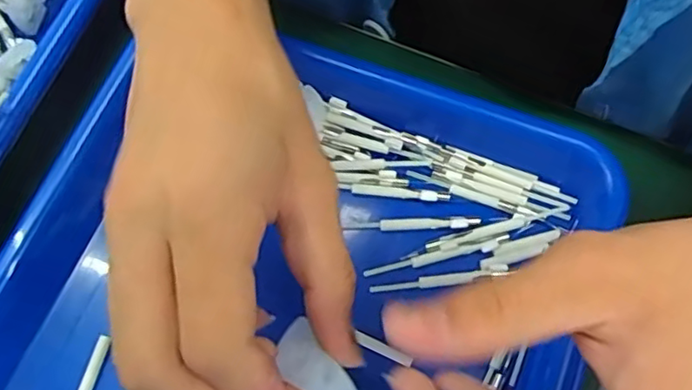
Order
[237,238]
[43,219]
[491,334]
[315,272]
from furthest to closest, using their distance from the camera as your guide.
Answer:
[43,219], [315,272], [237,238], [491,334]

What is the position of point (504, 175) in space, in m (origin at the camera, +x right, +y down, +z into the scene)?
(0.078, -0.009, 0.295)

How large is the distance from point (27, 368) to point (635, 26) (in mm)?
289

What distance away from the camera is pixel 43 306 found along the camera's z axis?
283 millimetres

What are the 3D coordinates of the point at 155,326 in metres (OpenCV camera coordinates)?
(-0.055, 0.038, 0.178)

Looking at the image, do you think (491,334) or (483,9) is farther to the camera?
(483,9)

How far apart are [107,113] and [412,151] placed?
0.483 ft

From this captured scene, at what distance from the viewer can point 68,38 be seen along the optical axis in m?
0.31

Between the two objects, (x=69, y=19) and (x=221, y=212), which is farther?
(x=69, y=19)

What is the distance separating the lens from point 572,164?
0.28 metres

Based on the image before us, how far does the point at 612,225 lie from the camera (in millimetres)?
269

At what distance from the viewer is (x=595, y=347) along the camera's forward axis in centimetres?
16.5

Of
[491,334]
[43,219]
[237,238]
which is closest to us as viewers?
[491,334]

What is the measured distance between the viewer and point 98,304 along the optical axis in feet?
0.95

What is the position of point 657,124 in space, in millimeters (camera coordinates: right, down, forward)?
(155, -35, 296)

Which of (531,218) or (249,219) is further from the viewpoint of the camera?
(531,218)

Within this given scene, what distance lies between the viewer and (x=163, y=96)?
20.3 centimetres

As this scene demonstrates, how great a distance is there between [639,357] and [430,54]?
0.22m

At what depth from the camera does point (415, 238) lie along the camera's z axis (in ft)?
0.94

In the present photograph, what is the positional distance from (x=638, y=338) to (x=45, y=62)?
0.929 feet

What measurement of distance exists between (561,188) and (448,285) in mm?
73

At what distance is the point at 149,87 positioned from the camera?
0.695ft

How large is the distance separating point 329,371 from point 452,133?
0.15 m
